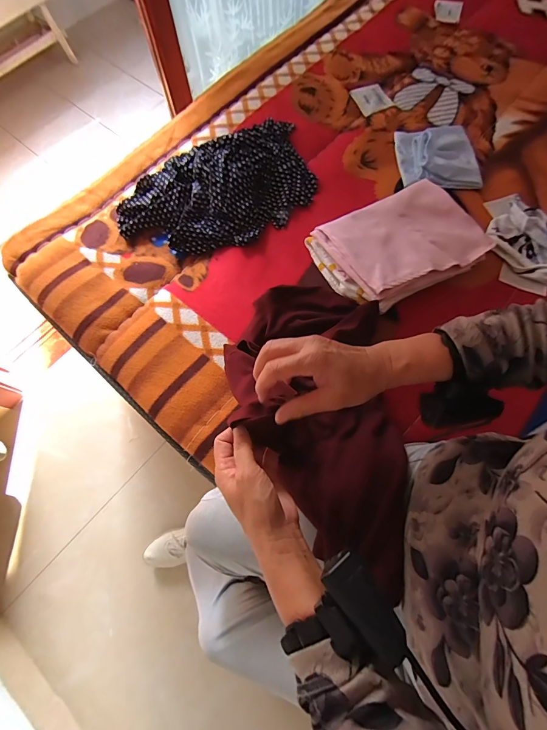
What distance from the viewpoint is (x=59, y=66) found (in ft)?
4.77

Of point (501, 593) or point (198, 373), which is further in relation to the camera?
point (198, 373)

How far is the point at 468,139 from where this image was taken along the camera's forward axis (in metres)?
0.68

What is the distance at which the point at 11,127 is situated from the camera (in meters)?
1.43

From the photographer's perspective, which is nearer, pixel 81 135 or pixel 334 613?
pixel 334 613

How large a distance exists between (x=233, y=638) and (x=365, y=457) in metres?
0.30

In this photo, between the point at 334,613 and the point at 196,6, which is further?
the point at 196,6

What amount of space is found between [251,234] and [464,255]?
36.2cm

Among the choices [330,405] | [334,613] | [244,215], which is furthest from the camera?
[244,215]

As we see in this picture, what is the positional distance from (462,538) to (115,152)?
1.71 meters

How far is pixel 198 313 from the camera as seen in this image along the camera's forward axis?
0.58m

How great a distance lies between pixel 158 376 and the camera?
545 millimetres

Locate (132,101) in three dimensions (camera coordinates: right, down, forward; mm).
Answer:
(-626, -1164, 1508)

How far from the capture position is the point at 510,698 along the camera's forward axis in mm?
184

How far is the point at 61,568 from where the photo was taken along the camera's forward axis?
0.87m

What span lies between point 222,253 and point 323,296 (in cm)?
20.6

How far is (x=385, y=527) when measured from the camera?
374mm

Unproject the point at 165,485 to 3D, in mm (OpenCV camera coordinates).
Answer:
(-303, 337, 957)

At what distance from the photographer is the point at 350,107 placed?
0.73 m

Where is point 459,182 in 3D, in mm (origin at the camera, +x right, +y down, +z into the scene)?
(353, -345, 646)

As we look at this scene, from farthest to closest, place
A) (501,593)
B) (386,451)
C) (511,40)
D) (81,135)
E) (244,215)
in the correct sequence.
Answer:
(81,135) > (511,40) > (244,215) > (386,451) > (501,593)

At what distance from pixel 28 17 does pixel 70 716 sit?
93.50 inches

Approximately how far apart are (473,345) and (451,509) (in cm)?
15.5
